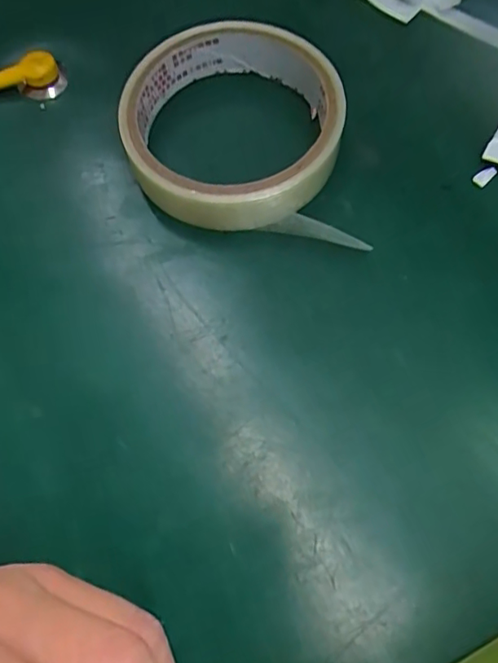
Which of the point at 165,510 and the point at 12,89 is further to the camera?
the point at 12,89

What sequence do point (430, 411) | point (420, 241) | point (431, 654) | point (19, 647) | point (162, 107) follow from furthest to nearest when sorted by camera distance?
point (162, 107) → point (420, 241) → point (430, 411) → point (431, 654) → point (19, 647)

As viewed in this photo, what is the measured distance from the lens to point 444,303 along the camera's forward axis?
0.21 metres

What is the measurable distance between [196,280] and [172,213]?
0.03m

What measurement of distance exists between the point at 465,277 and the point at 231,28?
0.15 meters

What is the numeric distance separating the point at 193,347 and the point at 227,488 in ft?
0.18

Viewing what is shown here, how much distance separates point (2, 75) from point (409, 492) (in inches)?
9.62

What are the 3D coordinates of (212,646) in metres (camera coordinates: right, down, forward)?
(-0.011, 0.098, 0.169)

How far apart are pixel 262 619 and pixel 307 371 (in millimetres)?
84

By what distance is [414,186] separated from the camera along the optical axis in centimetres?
23.2

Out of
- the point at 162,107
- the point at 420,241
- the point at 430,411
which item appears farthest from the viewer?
the point at 162,107

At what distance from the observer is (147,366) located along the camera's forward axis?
0.20 m

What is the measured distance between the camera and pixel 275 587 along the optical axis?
0.18 meters

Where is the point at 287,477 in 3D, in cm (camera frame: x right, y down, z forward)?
(1.3, 5.1, 19.0)

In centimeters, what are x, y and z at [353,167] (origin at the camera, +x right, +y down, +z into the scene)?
(4.4, -6.9, 23.0)

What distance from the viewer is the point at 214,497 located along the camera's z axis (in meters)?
0.19

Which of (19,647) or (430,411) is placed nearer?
(19,647)

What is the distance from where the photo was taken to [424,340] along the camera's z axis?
0.675 feet

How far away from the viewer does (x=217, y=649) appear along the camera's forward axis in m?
0.17

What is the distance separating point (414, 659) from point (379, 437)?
0.07 m

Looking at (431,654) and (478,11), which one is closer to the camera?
(431,654)

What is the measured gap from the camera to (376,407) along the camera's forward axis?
197mm

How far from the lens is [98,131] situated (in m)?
0.26
